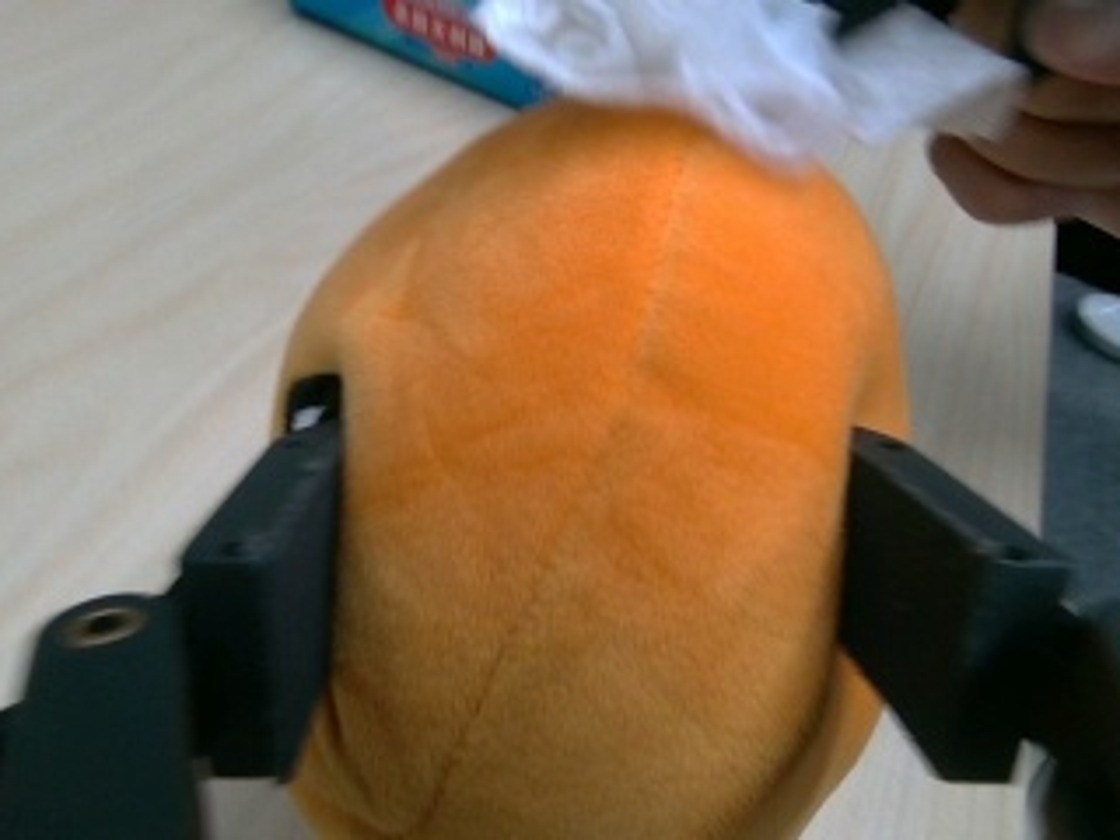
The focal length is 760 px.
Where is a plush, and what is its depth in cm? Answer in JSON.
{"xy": [600, 323], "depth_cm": 8.1}
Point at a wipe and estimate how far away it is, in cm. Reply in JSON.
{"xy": [743, 61], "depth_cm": 9.7}
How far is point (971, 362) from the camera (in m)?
0.270
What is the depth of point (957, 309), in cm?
28.8
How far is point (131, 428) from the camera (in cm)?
20.0
